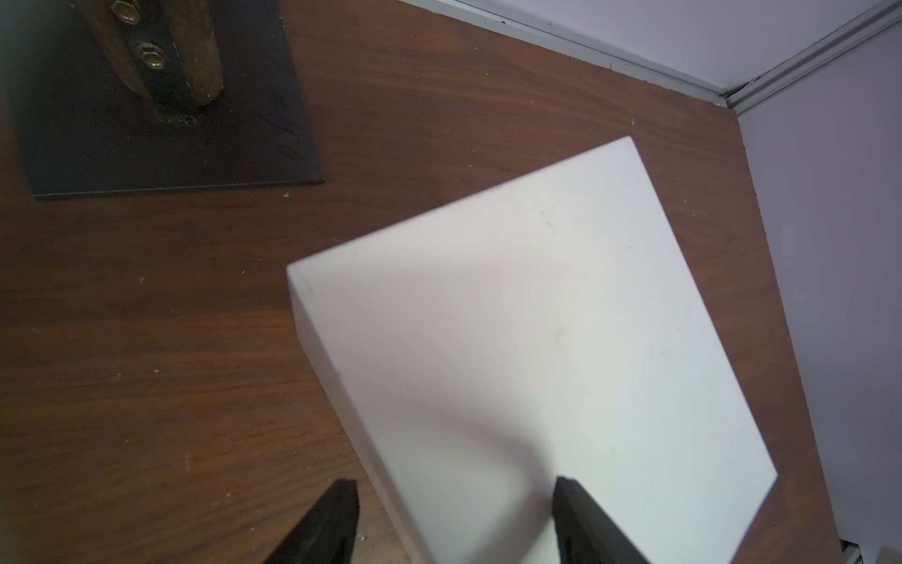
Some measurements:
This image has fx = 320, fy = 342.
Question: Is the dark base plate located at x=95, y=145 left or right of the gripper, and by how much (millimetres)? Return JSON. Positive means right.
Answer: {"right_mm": -197}

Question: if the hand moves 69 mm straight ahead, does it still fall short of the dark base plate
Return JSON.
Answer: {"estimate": true}

